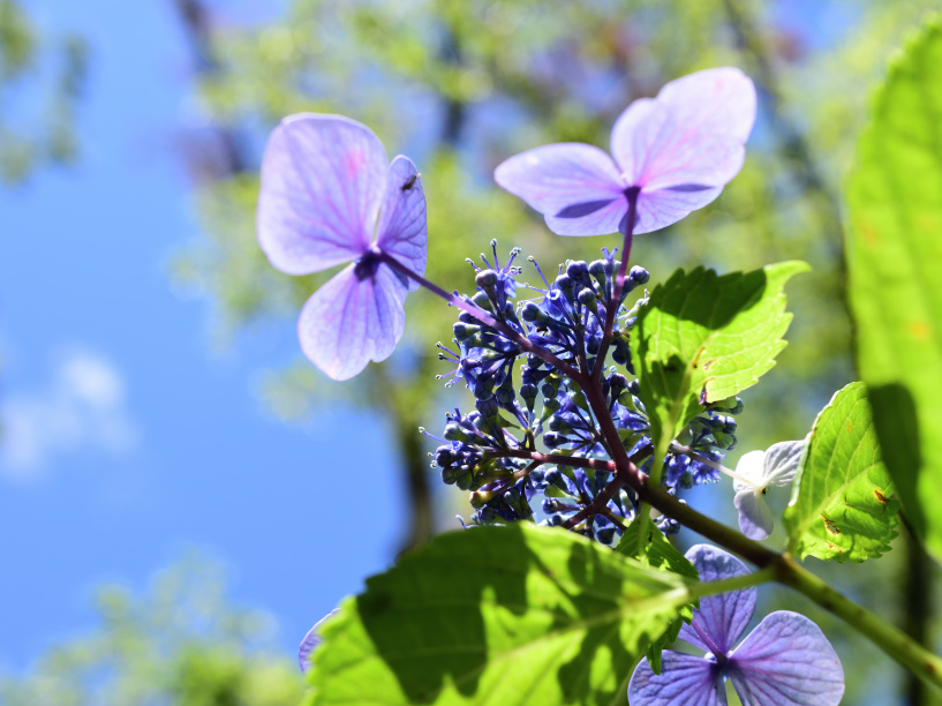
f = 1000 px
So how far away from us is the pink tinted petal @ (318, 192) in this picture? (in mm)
Roughly 116 mm
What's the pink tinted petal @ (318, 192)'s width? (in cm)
Roughly 1.9 cm
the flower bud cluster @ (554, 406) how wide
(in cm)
Roughly 4.2 cm
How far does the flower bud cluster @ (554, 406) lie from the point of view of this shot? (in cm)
Roughly 13.8 cm
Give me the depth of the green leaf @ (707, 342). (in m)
Roughly 0.122 m
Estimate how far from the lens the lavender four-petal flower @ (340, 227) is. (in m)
Roughly 0.121 m
